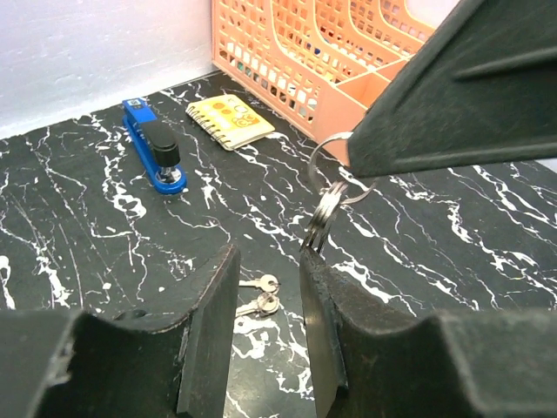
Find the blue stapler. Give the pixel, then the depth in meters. (155, 151), 0.35 metres
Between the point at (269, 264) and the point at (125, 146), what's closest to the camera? the point at (269, 264)
